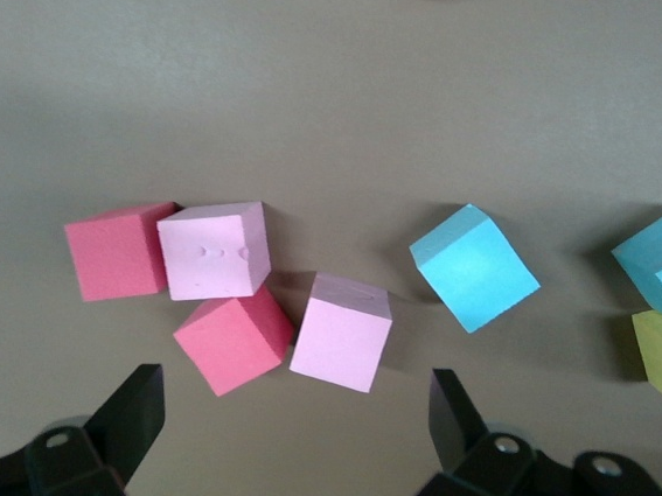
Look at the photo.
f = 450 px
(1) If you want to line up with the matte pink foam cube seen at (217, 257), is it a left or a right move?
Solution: left
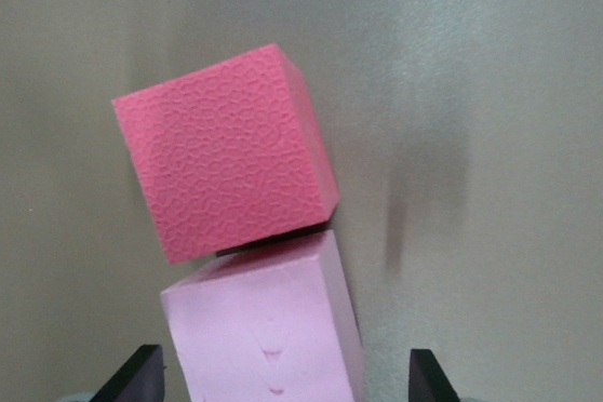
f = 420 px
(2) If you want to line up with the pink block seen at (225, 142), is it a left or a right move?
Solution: left
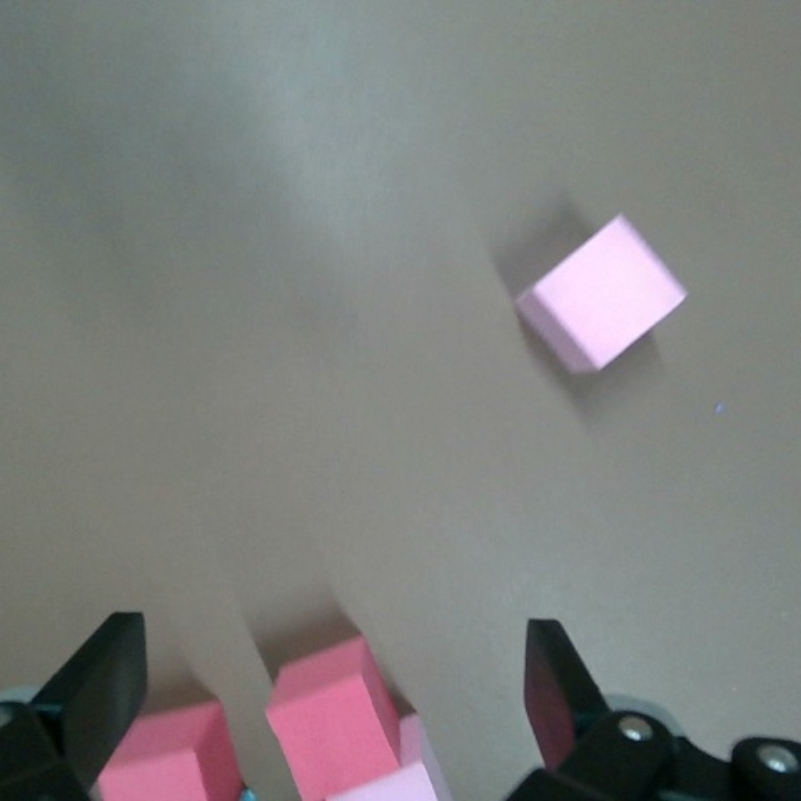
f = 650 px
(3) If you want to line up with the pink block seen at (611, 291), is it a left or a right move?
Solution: right
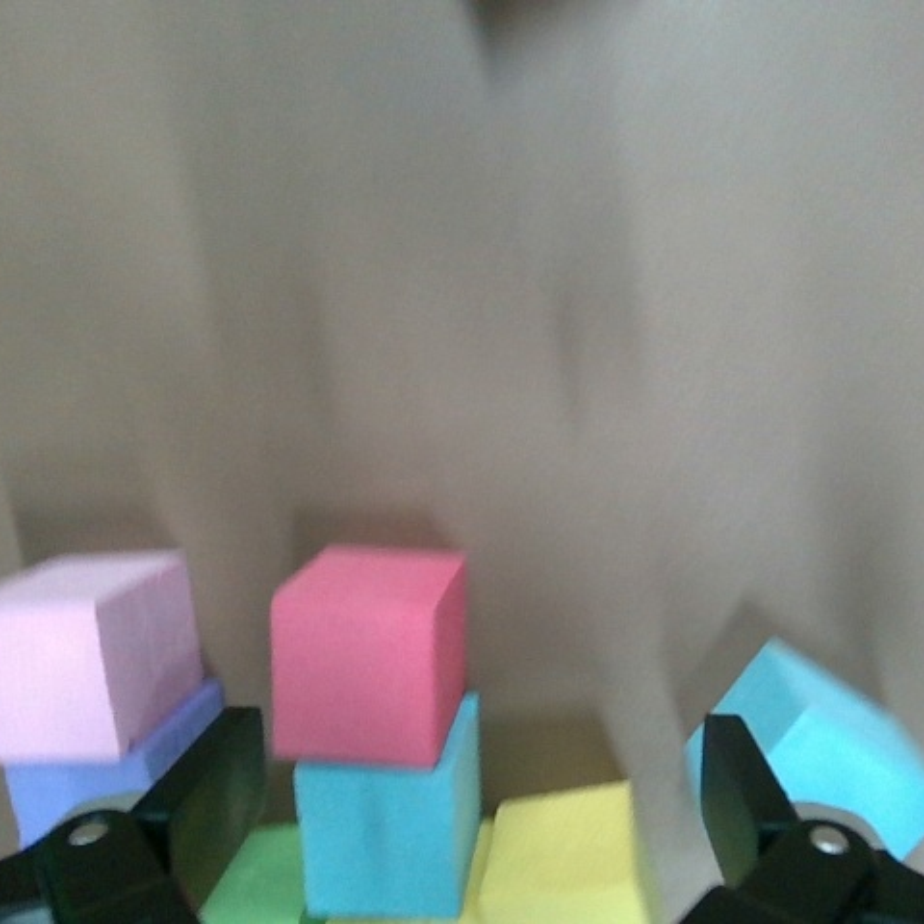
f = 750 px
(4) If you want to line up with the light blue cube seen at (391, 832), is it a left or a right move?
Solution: left
